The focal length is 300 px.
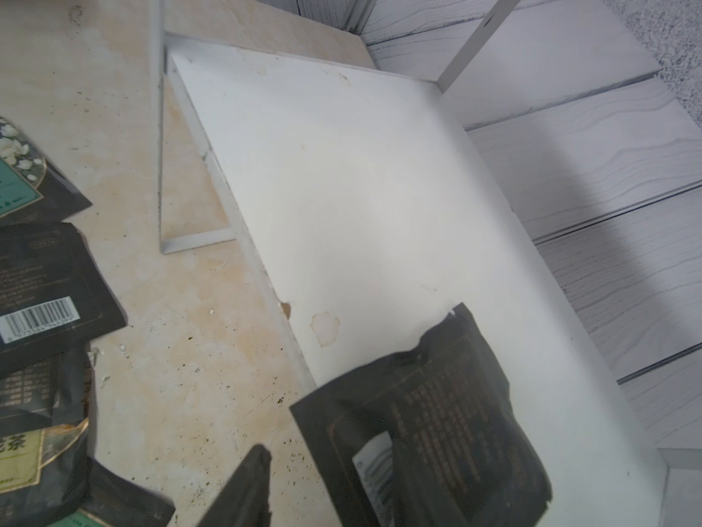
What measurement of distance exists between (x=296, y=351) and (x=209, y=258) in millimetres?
195

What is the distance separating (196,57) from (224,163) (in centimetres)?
4.8

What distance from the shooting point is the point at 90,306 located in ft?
0.627

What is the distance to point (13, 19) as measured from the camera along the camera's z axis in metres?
0.253

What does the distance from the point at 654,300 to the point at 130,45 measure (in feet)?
2.075

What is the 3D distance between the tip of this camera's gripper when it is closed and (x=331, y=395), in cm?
1.6

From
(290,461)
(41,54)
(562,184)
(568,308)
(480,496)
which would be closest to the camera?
(480,496)

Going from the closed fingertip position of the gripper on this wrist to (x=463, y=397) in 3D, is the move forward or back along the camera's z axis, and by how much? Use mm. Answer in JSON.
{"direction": "forward", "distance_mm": 26}

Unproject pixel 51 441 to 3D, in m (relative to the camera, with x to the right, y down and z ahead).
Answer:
(-0.174, 0.095, 0.154)

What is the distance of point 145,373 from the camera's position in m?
0.195

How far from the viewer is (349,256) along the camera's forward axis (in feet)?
0.401

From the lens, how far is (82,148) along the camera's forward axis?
23.8 centimetres

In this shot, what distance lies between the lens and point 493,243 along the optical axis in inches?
7.24

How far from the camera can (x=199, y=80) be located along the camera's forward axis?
118 millimetres

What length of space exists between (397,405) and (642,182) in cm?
42.5

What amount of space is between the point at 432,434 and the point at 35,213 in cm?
29.1

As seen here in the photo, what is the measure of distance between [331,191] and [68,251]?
20.5 centimetres

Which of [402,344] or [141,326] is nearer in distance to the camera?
[402,344]

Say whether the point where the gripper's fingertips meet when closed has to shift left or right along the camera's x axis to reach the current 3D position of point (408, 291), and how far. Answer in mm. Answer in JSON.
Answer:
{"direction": "right", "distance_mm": 30}

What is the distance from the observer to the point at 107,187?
0.772 ft

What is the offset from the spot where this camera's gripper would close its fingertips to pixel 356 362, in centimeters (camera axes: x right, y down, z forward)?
(0.7, -2.4, 0.8)

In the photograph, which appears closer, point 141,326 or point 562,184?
point 141,326

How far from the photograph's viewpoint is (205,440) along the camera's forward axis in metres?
0.197

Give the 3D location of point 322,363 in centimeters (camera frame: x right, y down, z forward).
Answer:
(-1.0, 3.1, 9.4)

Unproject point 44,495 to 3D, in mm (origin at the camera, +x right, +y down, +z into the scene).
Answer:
(-167, 118, 144)

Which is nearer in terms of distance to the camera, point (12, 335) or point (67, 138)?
point (12, 335)

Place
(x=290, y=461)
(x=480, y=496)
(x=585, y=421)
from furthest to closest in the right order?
(x=290, y=461) → (x=585, y=421) → (x=480, y=496)
